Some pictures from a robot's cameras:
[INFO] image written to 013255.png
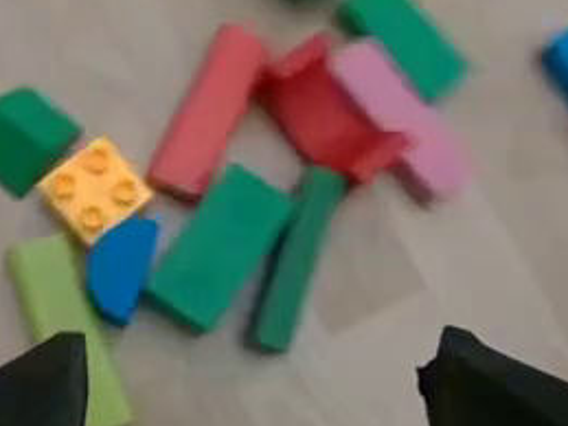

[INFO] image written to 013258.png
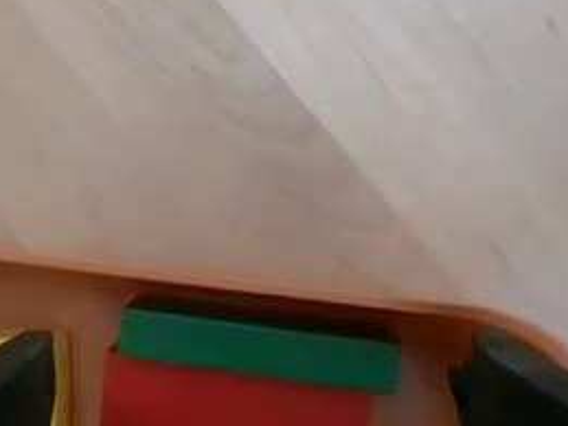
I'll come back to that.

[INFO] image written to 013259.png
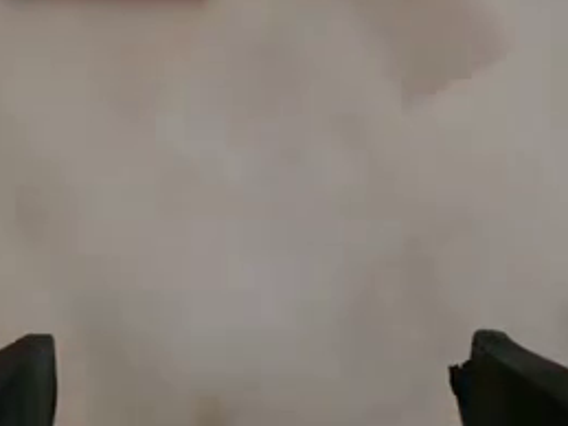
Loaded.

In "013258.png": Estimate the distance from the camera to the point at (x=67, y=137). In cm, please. 21.4 centimetres
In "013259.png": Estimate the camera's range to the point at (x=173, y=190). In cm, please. 23.9 centimetres
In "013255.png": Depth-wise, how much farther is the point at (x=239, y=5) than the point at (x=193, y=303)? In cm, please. 6.7 centimetres
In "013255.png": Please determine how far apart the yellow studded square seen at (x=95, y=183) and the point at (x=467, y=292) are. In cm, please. 16.4 centimetres
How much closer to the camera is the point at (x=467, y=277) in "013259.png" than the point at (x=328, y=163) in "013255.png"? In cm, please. 4.2 centimetres
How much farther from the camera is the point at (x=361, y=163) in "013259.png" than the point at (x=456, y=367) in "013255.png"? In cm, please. 15.9 centimetres
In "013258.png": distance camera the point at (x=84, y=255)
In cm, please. 21.5 centimetres
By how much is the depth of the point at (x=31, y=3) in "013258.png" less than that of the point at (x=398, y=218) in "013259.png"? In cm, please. 4.2 centimetres
